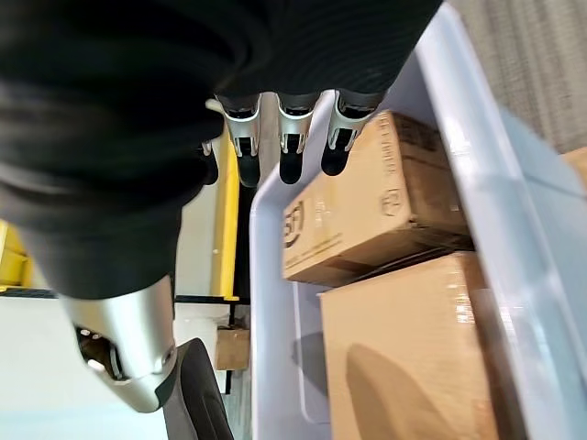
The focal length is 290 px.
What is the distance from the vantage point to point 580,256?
286 millimetres

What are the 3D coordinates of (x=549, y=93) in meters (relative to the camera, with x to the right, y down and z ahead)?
(0.512, -0.267, 0.543)

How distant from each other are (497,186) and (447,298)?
133 millimetres

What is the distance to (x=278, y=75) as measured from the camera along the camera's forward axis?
0.235 ft

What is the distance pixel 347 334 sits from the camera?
1.332 feet

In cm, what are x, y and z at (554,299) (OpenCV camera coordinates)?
(14.4, 3.4, 15.1)

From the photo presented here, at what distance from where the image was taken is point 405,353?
30.6 centimetres

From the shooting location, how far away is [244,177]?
17.3 cm

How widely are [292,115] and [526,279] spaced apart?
5.95 inches

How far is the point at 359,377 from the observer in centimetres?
37.0

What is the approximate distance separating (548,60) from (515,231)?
25.04 inches

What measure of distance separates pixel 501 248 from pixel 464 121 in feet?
0.28

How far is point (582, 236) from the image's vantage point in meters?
0.31

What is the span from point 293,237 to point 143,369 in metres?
0.43

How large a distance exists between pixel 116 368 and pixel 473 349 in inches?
10.67

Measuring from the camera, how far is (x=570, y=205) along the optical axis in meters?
0.32

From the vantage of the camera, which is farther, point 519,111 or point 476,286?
point 519,111

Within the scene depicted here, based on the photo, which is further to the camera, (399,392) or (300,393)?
(300,393)

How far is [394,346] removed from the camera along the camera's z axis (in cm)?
32.2

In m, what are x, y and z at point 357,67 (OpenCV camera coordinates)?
(0.019, -0.041, 0.072)

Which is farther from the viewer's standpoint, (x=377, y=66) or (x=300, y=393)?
(x=300, y=393)

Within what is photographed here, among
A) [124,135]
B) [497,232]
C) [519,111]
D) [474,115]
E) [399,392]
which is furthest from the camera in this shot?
[519,111]

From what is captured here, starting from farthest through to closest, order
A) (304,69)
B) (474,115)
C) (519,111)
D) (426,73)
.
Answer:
(519,111) → (426,73) → (474,115) → (304,69)
